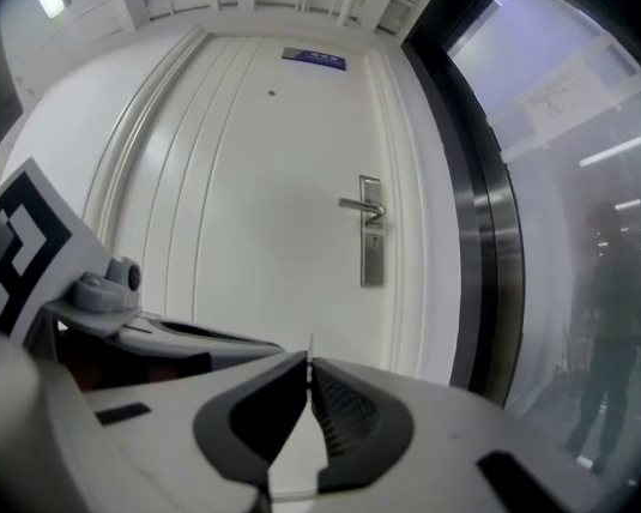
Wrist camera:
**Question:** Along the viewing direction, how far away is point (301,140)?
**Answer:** 0.488 m

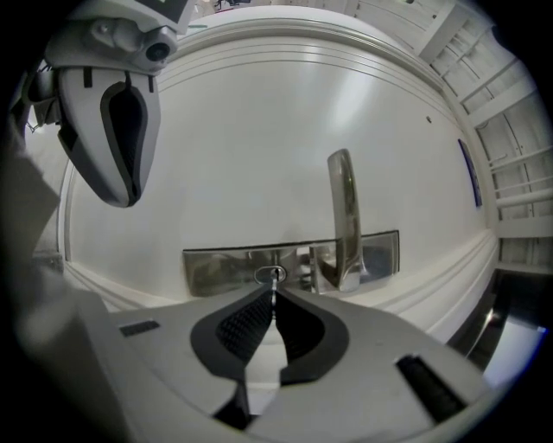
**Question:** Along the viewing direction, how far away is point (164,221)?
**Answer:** 0.163 m

